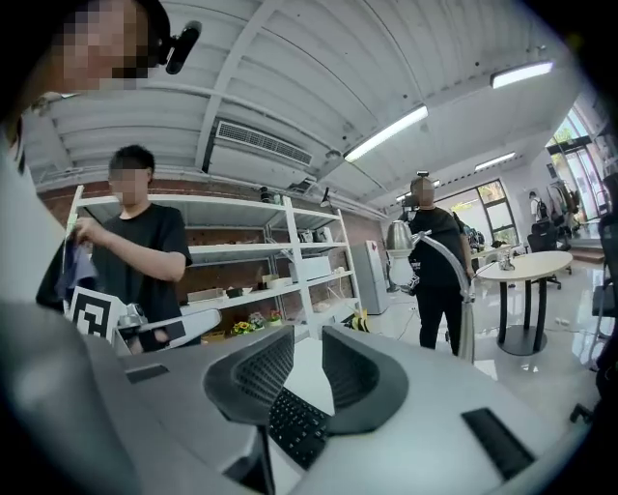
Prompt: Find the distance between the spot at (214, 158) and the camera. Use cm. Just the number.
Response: 136.6

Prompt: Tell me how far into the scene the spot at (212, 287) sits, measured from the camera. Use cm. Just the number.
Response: 150.2

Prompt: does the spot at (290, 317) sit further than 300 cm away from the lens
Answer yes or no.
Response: No

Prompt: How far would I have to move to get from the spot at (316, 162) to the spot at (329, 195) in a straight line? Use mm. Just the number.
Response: 692

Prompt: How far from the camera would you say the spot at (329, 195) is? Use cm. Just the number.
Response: 278.2

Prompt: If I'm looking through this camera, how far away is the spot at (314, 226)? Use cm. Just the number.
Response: 246.0

